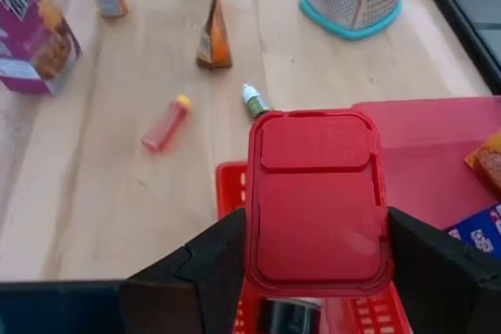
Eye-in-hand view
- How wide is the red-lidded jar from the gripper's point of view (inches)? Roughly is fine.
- 2 inches
